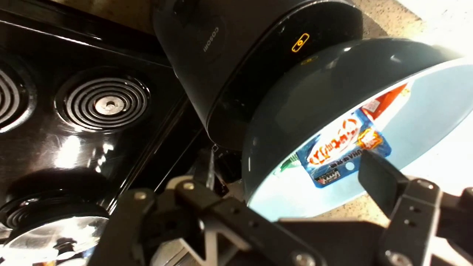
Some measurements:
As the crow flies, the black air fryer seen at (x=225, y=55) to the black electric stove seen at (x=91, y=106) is three hundred sixty-three millimetres.
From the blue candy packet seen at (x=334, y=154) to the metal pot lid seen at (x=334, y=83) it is eighty-six millimetres.
